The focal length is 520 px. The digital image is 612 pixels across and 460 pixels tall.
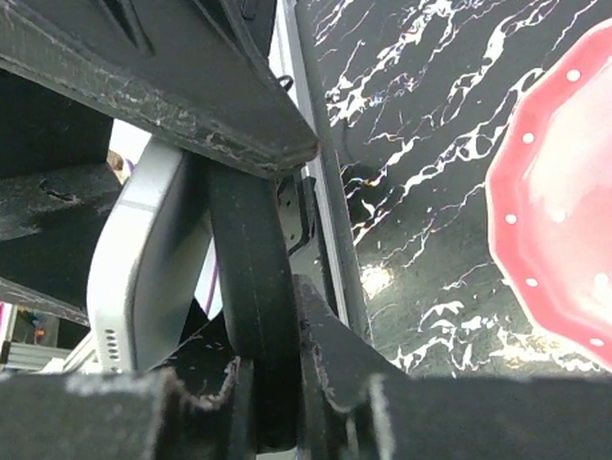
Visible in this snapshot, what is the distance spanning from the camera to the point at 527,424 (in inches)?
1.28

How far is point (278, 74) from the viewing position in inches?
25.09

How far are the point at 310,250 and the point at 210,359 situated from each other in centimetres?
41.3

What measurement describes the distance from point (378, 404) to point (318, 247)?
45.3 cm

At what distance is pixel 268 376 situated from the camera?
9.2cm

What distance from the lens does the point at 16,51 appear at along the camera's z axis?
0.087m

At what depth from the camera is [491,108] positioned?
1.213 feet

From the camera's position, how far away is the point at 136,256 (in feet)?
0.279

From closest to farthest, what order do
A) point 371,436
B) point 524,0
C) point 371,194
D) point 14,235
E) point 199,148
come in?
point 371,436 < point 199,148 < point 14,235 < point 524,0 < point 371,194

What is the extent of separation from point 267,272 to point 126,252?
0.077 ft

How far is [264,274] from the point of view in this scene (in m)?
0.086

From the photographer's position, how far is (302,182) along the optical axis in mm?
533

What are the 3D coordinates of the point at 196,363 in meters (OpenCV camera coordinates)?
(-0.017, 0.021, 0.082)

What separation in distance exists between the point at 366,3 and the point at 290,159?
49.0cm

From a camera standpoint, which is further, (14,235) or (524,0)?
(524,0)

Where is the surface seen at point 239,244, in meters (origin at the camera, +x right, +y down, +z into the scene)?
(-0.011, 0.002, 0.088)

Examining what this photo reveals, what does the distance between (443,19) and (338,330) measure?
1.316 ft

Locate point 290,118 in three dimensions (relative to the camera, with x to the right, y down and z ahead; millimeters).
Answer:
(-3, -22, 102)

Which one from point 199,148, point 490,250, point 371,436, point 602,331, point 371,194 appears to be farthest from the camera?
point 371,194

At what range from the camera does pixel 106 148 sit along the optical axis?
0.179m

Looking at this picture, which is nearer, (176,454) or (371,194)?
(176,454)

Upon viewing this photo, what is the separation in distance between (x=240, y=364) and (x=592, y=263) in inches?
9.98

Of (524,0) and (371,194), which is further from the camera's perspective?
(371,194)
